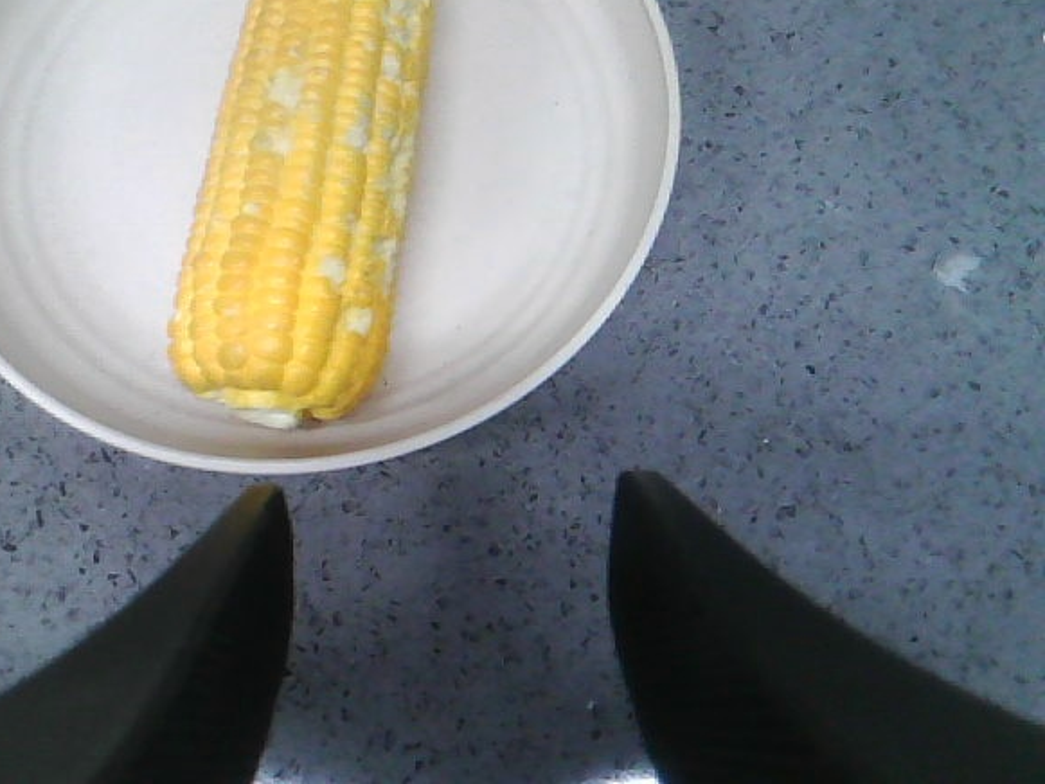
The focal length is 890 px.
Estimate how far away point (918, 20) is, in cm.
26.3
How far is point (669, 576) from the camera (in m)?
0.096
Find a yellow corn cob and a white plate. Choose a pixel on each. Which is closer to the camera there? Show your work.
Yellow corn cob: pixel (283, 308), depth ~ 17.9 cm
White plate: pixel (71, 72), depth ~ 24.7 cm
Comparison: 17.9 < 24.7
Answer: yellow corn cob
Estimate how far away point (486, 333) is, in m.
0.221
